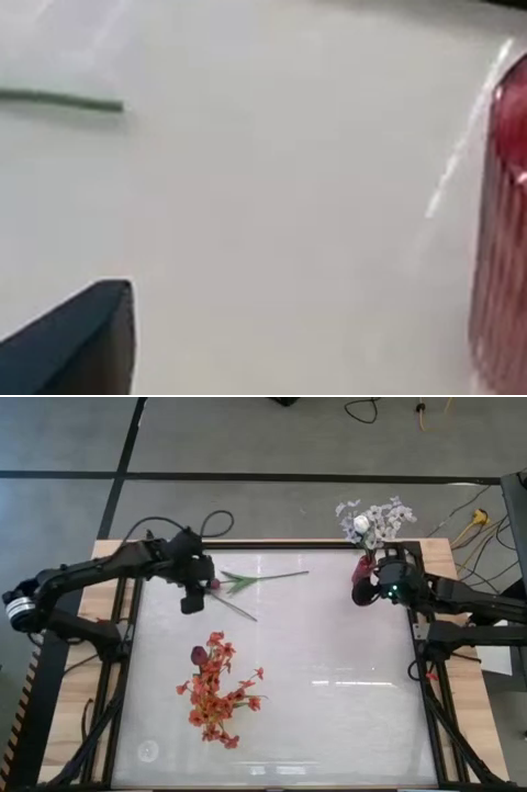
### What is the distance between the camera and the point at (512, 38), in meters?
0.305 m

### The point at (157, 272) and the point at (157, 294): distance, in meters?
0.008 m

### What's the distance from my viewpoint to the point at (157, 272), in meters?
0.286 m

